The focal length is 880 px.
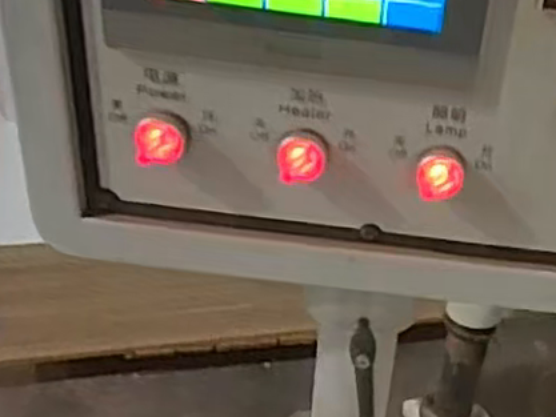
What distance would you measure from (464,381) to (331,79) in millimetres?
804

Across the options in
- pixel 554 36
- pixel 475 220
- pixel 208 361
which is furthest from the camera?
pixel 208 361

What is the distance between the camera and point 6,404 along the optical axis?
2.056 m

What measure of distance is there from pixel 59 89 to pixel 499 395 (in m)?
1.865

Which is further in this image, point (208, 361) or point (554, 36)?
point (208, 361)

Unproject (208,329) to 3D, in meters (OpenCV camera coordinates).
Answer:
(-0.163, 0.290, 2.126)

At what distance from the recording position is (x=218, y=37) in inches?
19.68

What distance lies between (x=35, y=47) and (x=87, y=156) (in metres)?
0.069

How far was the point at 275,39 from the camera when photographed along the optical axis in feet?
1.624

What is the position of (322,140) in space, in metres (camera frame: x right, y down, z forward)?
(0.026, -0.039, 0.521)

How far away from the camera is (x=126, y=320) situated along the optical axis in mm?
2080

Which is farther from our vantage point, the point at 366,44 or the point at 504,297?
the point at 504,297

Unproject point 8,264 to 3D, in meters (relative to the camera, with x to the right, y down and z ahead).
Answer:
(-0.552, 0.124, 1.947)

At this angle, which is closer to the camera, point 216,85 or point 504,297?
point 216,85

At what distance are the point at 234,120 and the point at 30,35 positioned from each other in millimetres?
112

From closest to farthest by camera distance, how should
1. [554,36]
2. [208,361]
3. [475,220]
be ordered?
1. [554,36]
2. [475,220]
3. [208,361]

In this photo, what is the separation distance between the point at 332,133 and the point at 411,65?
61mm

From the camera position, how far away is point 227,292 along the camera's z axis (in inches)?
83.38

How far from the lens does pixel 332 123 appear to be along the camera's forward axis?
0.514m

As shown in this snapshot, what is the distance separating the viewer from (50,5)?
1.641 feet

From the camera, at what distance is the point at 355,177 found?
1.748 feet

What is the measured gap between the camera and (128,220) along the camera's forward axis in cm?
57.8

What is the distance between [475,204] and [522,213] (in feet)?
0.098
